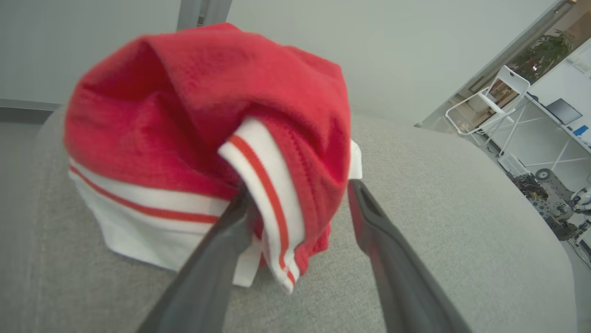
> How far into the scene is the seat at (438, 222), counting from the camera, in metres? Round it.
Around 0.28 m.
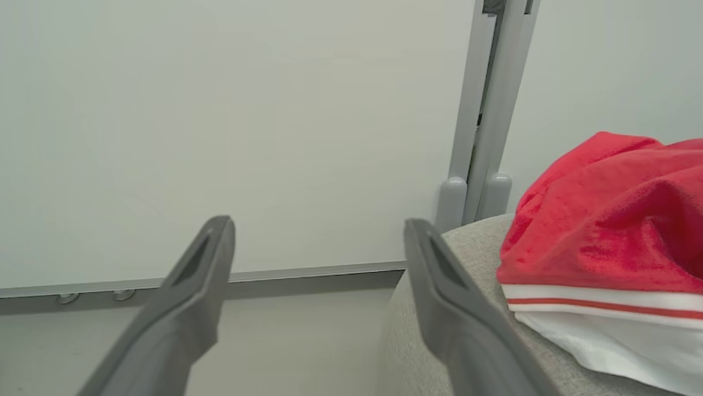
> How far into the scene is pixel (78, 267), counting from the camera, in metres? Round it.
Around 0.64 m.
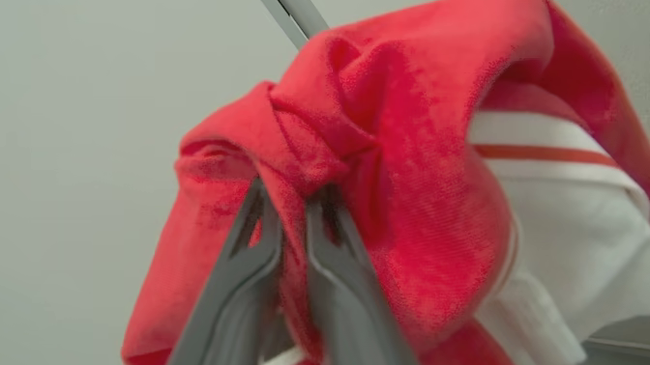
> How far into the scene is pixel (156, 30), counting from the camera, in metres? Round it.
Around 0.56 m.
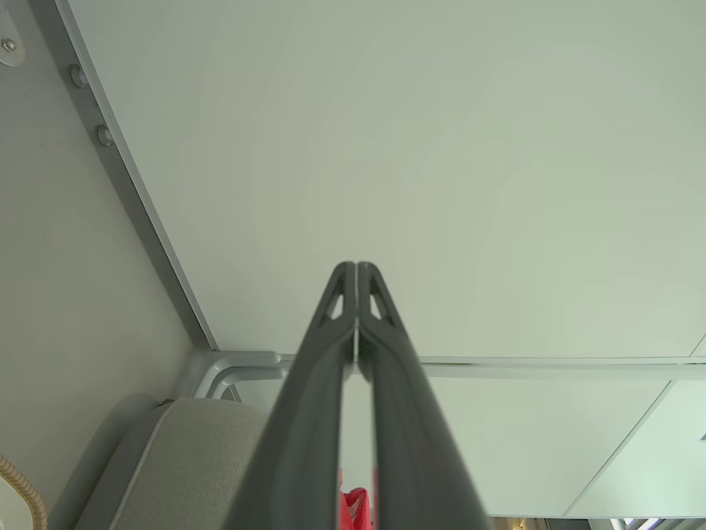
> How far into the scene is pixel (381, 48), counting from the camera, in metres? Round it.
Around 0.47 m.
